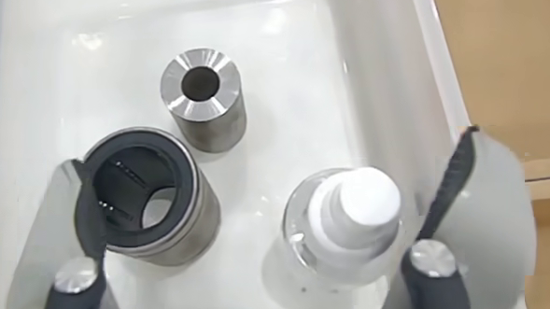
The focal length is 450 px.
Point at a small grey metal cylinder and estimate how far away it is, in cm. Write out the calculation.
Location: (200, 83)
Endpoints: (182, 53), (235, 144)
Apparent size = sqrt((235 - 182)^2 + (144 - 53)^2) = 105 px
Real size ≈ 5.4 cm
Depth = focal length * real size / apparent size = 450 * 5.4 / 105 = 23.1 cm
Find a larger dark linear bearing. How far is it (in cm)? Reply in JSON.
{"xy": [184, 223], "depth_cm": 16.9}
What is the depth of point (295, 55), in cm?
26.8
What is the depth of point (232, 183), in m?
0.247
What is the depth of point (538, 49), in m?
0.261
